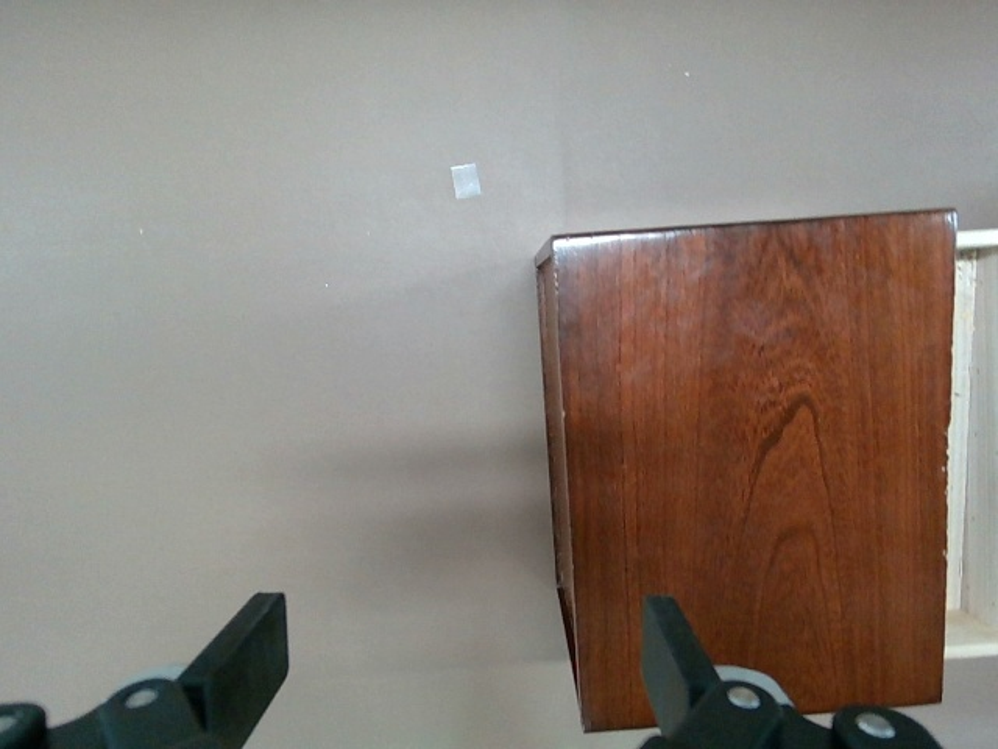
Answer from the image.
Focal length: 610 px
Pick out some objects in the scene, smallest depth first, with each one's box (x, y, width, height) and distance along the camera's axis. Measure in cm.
brown wooden box: [536, 211, 420, 519], 39.2 cm
small white square: [451, 162, 31, 38], 56.7 cm

